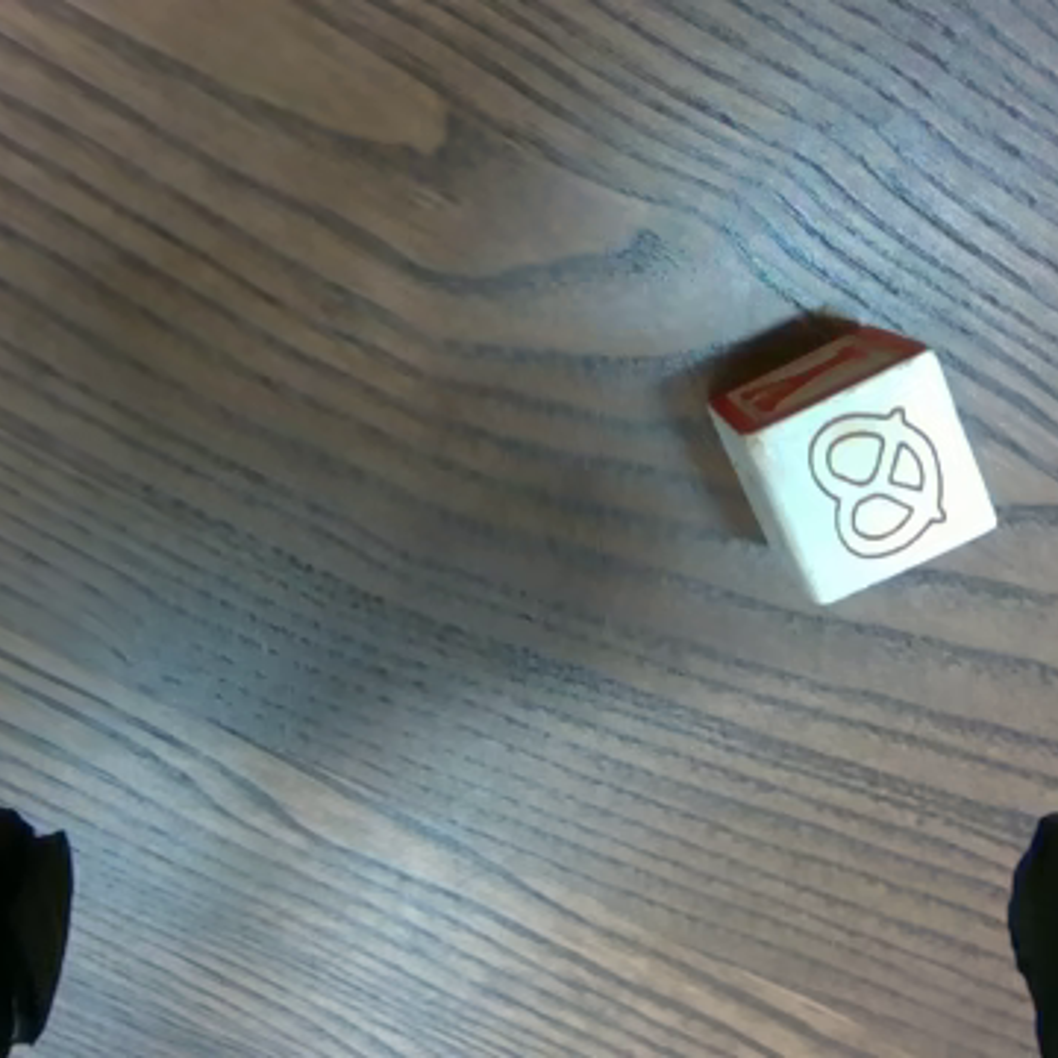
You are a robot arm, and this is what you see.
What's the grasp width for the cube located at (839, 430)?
Roughly 3.2 cm
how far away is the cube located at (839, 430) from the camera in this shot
Roughly 13.9 cm
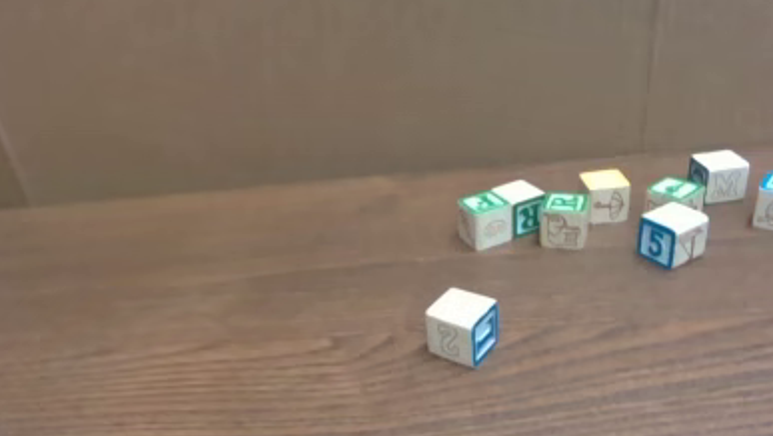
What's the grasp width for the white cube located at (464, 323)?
Roughly 4.4 cm
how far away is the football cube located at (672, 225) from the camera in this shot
Roughly 41.2 cm
